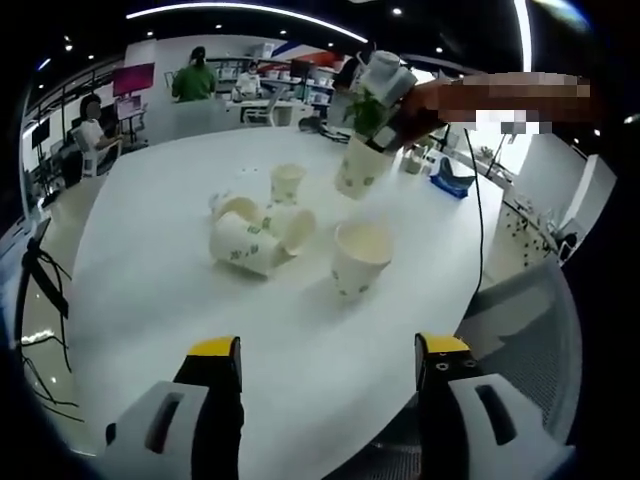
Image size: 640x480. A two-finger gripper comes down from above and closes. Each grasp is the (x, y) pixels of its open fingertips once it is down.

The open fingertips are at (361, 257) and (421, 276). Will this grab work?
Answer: No

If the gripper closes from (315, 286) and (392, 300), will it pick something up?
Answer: No

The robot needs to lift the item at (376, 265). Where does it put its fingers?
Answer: [[324, 247], [390, 273]]

